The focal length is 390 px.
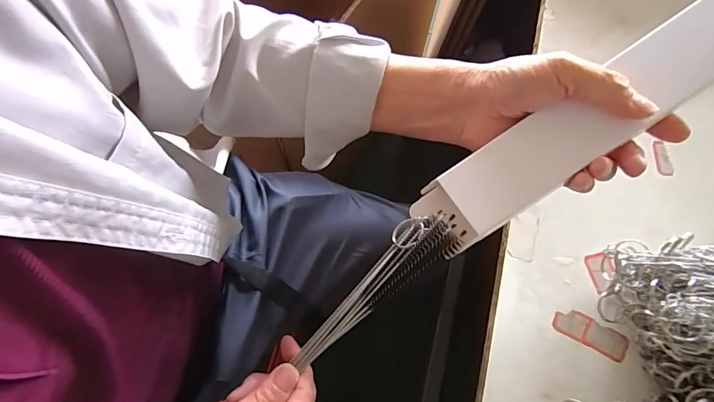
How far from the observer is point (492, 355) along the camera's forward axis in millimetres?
329

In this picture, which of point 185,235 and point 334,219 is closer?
point 185,235

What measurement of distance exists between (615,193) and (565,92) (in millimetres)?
166

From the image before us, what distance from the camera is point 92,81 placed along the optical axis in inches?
8.11

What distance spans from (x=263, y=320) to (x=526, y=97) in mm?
329

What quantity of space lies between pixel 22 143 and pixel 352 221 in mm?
368

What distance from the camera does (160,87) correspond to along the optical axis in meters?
0.266

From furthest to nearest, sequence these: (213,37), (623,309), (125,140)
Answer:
1. (623,309)
2. (213,37)
3. (125,140)

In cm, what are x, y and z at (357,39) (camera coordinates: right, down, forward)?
(0.0, -12.7, 31.1)

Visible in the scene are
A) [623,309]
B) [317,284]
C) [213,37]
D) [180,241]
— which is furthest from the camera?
[317,284]

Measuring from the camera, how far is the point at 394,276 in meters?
0.285

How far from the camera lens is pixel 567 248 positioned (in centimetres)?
35.5

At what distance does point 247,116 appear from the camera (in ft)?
1.103

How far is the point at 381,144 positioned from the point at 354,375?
0.585m

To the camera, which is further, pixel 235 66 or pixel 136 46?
pixel 235 66

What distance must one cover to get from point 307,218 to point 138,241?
0.253m

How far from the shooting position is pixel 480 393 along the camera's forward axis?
32.1cm

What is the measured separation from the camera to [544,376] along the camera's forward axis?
12.64 inches

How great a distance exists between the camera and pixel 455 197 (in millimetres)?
280

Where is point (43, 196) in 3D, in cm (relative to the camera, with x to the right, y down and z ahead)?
(-14.3, -0.2, 17.9)

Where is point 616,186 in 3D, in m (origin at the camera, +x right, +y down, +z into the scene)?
(0.245, -0.014, 0.371)

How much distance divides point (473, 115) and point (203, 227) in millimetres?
214

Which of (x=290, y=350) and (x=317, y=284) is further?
(x=317, y=284)
